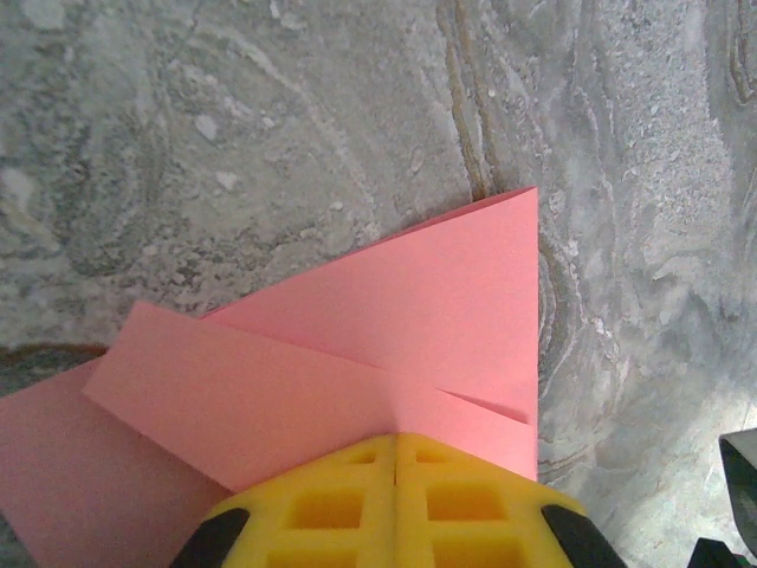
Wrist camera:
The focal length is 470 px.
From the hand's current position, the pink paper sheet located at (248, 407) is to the left.
